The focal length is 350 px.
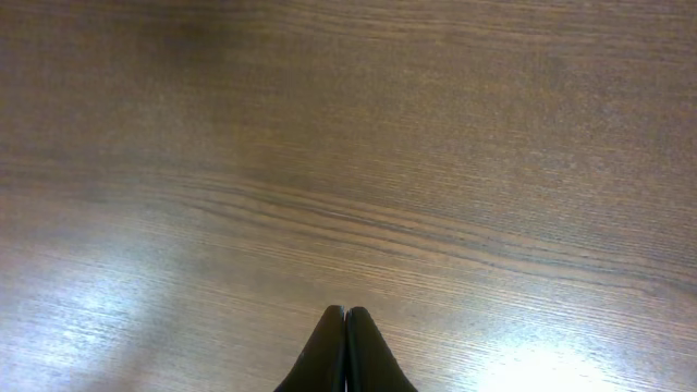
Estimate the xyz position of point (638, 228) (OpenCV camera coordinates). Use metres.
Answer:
(0.220, 0.025, 0.263)

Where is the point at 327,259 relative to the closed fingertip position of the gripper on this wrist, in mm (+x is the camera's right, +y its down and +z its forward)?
(-15, 21, 207)

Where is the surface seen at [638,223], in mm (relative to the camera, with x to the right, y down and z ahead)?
(220, 22, 263)

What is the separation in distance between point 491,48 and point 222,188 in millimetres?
251

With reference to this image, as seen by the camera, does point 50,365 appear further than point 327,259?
Yes

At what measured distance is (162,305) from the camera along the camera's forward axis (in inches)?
12.98

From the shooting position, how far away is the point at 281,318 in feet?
1.022

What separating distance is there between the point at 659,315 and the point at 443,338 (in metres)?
0.160

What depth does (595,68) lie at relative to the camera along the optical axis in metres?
0.262

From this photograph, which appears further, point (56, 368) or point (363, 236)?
point (56, 368)

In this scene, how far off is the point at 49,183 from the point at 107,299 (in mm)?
127

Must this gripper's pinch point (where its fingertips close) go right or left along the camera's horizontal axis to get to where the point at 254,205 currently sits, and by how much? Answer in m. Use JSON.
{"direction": "left", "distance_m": 0.080}

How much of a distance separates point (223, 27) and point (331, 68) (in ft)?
0.339

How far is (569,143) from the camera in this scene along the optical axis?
267 mm

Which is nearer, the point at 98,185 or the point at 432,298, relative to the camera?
the point at 432,298

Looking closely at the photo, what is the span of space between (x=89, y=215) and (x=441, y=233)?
1.075ft

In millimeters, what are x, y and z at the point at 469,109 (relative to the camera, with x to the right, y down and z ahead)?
(98, -67, 277)

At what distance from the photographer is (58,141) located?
338mm

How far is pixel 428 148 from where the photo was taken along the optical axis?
284 mm

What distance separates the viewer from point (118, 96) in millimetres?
325

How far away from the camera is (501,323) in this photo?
0.282 metres

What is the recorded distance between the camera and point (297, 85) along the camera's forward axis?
0.298 meters

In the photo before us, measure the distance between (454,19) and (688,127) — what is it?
18.7 centimetres

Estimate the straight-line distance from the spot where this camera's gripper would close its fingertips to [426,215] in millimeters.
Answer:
204

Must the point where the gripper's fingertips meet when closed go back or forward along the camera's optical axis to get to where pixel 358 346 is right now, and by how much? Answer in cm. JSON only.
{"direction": "back", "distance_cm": 2.3}
